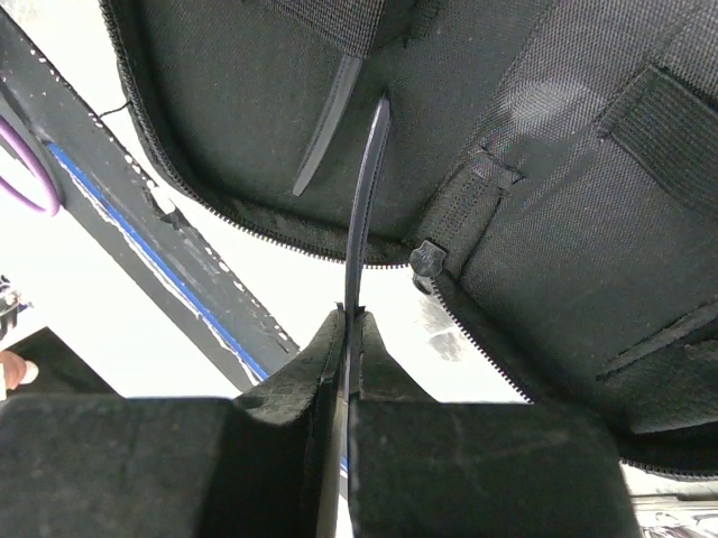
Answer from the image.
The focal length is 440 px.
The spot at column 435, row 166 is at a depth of 13.4 cm.
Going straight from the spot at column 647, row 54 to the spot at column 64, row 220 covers 36.8 cm.
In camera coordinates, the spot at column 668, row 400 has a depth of 13.4 cm.
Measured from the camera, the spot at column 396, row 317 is 18.9 cm away.
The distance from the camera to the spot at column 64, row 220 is 32.5 cm.
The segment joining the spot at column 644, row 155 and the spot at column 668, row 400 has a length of 8.0 cm.
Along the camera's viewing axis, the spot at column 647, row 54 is 9.0 cm out.
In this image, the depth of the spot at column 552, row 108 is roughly 10.6 cm.
